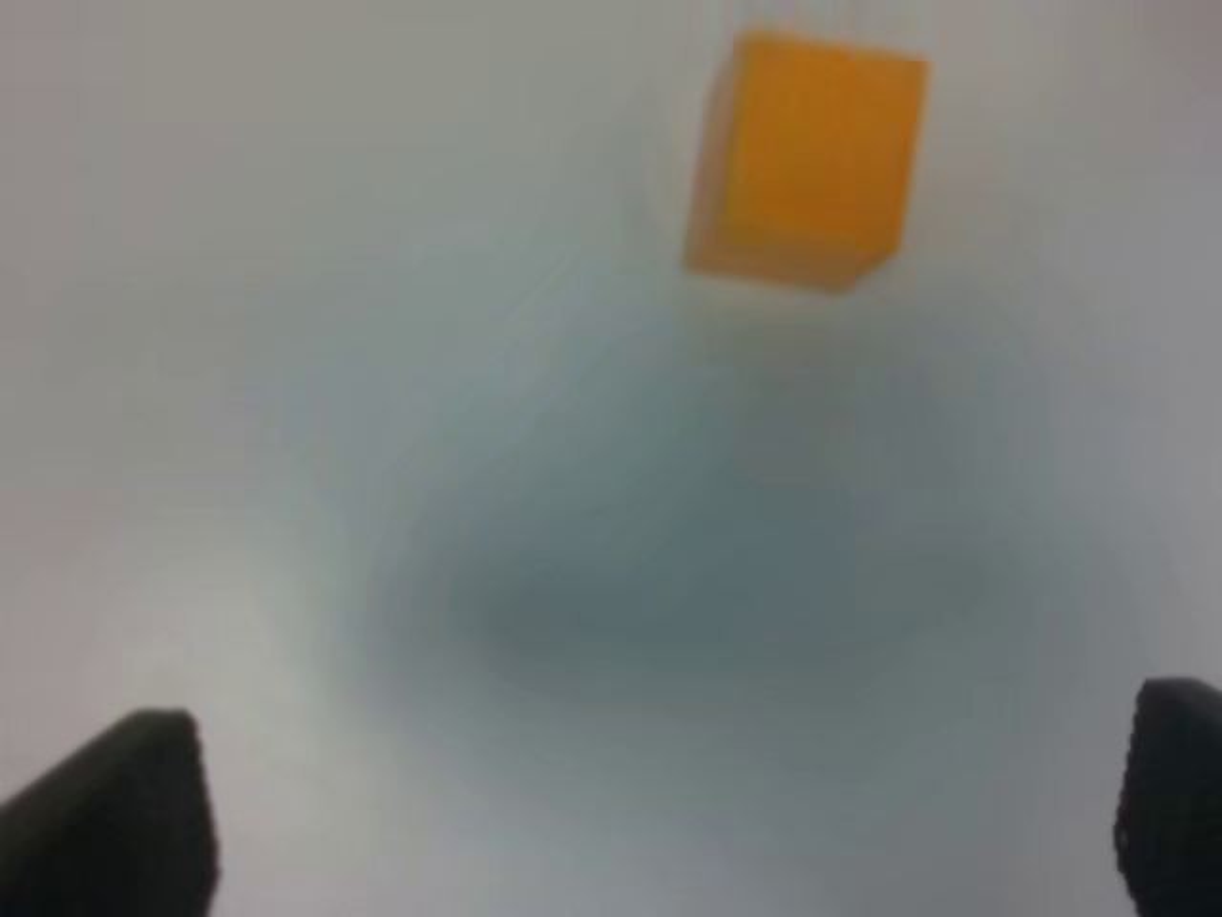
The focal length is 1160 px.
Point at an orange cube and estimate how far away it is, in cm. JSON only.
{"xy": [806, 163], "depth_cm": 23.4}
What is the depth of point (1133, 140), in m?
0.284
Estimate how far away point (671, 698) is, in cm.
26.8
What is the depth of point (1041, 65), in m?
0.282
